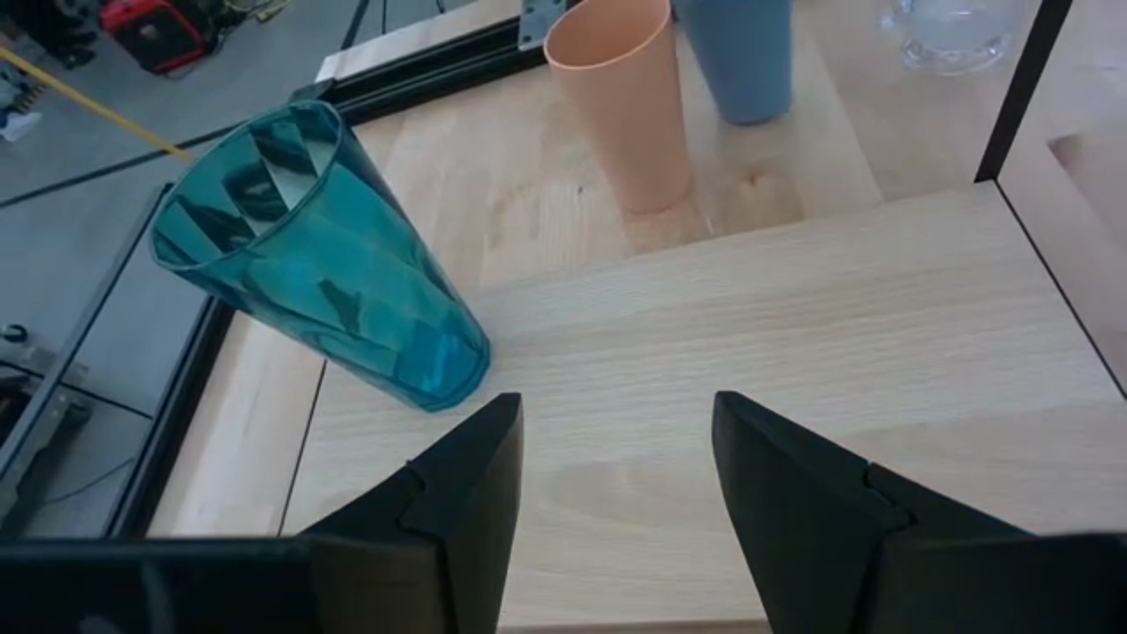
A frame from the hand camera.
In reality, the teal tumbler seen at (x=284, y=231) is 7.4 cm wide.
Seen from the camera, the orange cup seen at (x=636, y=131) lies at a depth of 35.0 cm.
The distance from the camera to the teal tumbler seen at (x=284, y=231) is 19.8 cm.
